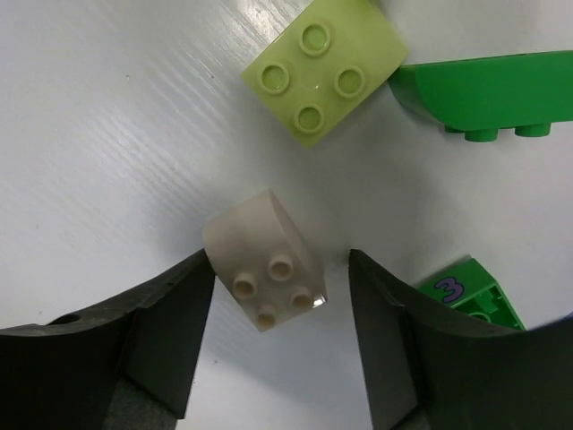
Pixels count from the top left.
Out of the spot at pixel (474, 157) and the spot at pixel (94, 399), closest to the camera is the spot at pixel (94, 399).
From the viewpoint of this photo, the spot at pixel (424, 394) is 6.4 cm away.
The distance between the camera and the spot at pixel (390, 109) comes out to 12.9 cm.
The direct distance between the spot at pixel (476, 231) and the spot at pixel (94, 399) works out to 14.4 cm.
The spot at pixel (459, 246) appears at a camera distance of 15.0 cm.
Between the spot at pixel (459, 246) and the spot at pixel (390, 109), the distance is 6.7 cm.
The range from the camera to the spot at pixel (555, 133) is 13.2 cm.
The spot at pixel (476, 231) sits 14.7 cm from the camera.
